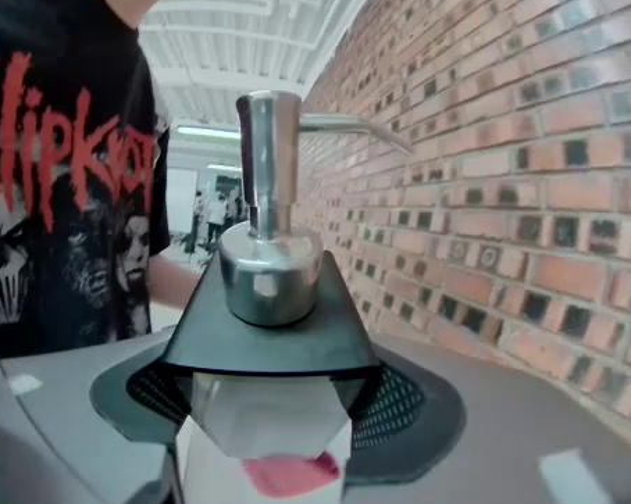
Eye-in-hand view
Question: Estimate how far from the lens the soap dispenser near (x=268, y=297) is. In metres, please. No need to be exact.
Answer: 0.08 m.

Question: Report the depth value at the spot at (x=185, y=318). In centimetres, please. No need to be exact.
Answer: 8 cm.

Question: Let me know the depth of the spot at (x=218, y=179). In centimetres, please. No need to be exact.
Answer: 411 cm.

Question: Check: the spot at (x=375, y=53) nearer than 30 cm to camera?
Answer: Nope.

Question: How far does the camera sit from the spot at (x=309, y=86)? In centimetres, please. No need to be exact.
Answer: 170 cm.

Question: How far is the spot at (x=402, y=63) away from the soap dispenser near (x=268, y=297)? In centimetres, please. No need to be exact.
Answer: 87 cm.

